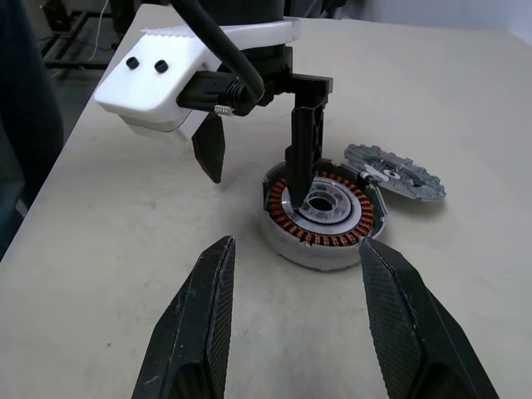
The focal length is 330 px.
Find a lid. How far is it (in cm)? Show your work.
Pixel: (396, 174)
Edges: (344, 153), (445, 192)
Size in the image = √((445 − 344)² + (192 − 153)²) = 108 px
Real size ≈ 8.5 cm
Distance = focal length × real size ÷ size in the image = 330 × 8.5 ÷ 108 = 26.0 cm
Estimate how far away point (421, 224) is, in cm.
25.0
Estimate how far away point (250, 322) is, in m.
0.181
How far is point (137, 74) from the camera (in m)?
0.137
